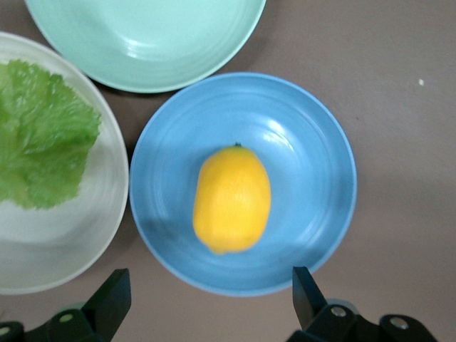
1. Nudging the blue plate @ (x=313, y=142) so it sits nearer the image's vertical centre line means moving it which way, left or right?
Left
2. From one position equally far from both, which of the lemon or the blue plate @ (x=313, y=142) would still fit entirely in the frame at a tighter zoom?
The lemon
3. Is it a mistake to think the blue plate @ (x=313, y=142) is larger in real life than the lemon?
No
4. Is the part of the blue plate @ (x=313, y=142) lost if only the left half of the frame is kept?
Yes
